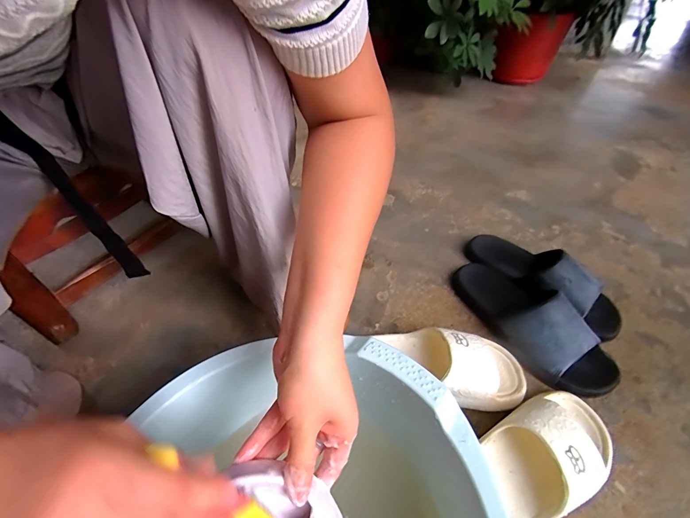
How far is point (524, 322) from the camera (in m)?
0.470
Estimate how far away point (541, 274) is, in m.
0.531
